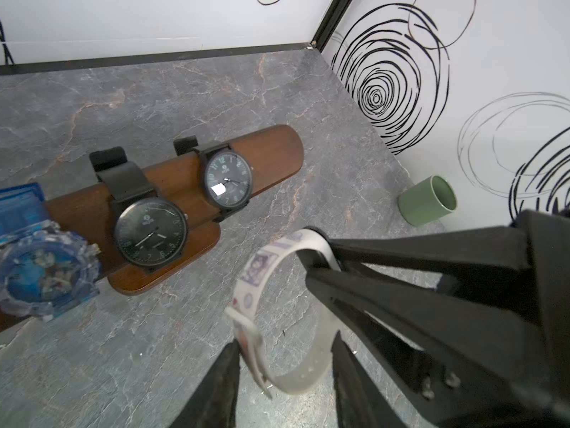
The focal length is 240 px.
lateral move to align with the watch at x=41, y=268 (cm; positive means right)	-11.2
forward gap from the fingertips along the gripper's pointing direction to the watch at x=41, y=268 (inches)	1.0
